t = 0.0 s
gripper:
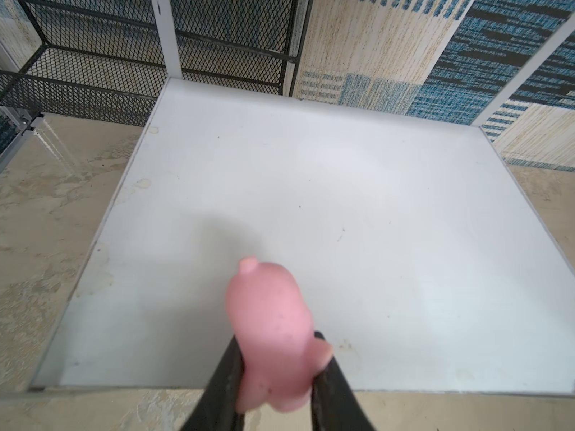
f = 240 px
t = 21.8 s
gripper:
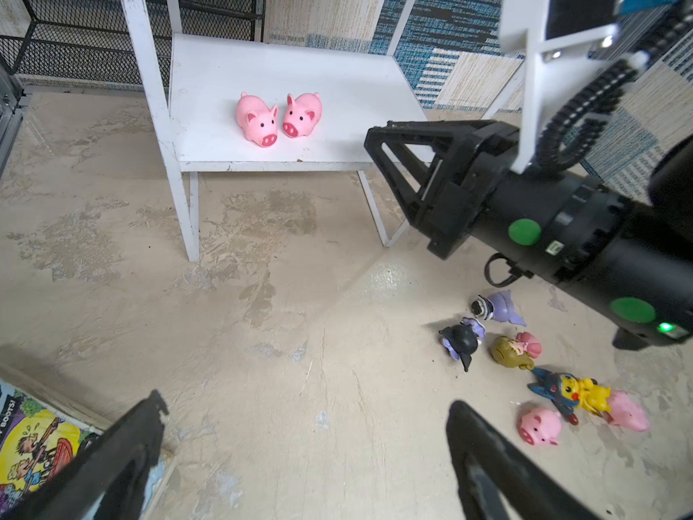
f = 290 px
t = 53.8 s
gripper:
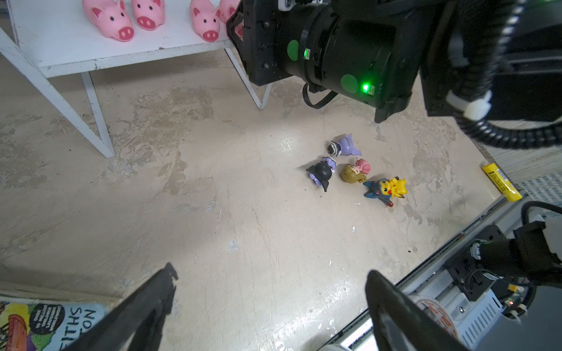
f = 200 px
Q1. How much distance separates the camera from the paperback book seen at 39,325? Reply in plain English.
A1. 20.8 centimeters.

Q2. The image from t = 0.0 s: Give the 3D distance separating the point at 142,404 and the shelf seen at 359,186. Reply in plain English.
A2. It's about 25.8 centimeters.

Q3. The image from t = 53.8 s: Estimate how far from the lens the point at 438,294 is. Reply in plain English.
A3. 36.4 centimeters from the camera.

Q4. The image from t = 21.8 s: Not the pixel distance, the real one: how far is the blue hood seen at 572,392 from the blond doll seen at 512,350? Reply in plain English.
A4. 7.8 centimeters or so.

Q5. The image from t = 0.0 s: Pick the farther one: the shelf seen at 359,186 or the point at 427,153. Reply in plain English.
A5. The point at 427,153 is the farther one.

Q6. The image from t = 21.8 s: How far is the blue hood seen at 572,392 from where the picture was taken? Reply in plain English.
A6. Approximately 40.5 centimeters.

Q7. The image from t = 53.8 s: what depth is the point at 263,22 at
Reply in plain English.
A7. About 16.6 centimeters.

